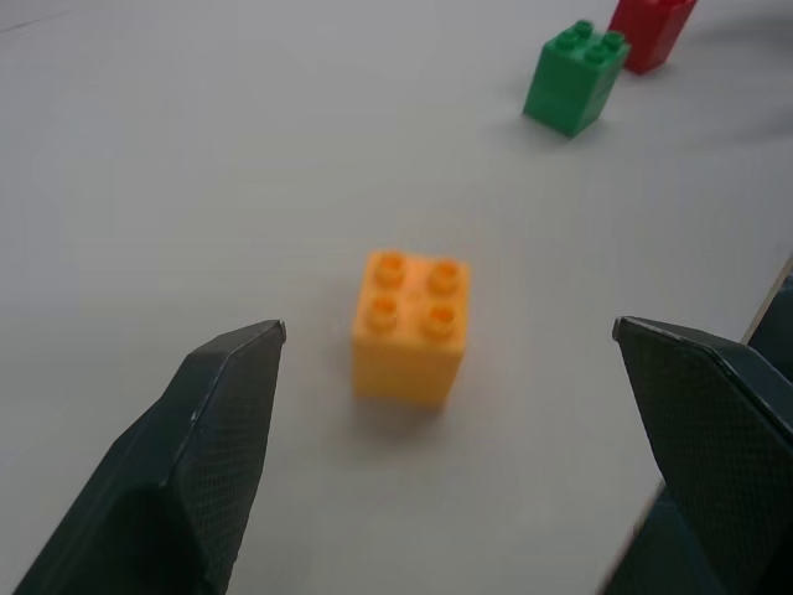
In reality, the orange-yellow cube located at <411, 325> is 30 mm wide.
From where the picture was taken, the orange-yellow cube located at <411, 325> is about 130 mm away.
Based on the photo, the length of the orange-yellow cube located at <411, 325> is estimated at 43 mm.
